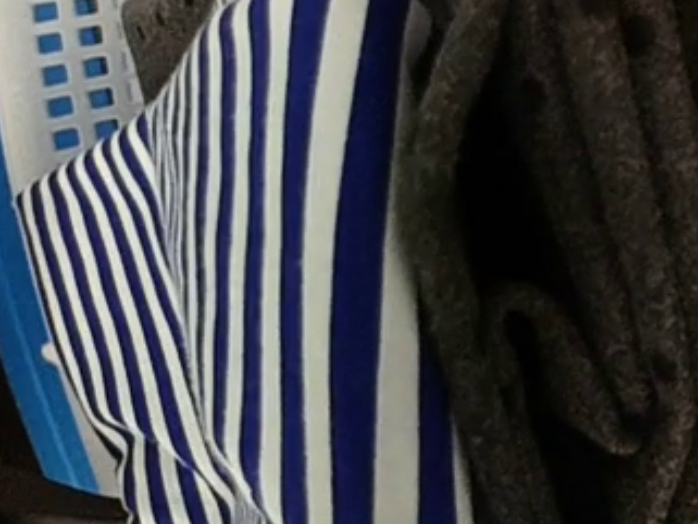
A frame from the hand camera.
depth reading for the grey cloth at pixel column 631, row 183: 7 centimetres
